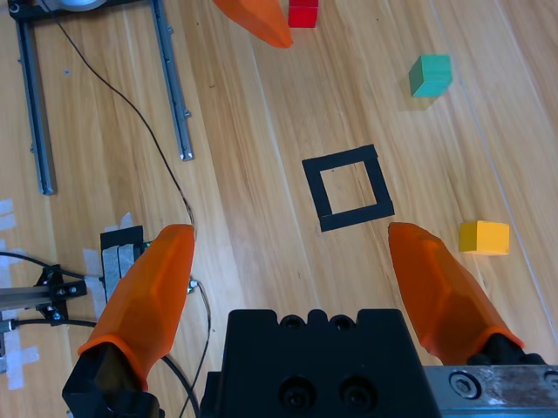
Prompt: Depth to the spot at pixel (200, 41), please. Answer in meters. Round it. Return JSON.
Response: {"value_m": 0.50}

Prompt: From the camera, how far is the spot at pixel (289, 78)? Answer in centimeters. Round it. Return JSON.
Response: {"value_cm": 49}

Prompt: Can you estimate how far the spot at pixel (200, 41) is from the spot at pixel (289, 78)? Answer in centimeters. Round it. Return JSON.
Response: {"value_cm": 14}

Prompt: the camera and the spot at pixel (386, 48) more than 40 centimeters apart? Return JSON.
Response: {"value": true}

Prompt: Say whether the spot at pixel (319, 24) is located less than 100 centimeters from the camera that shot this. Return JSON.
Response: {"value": true}

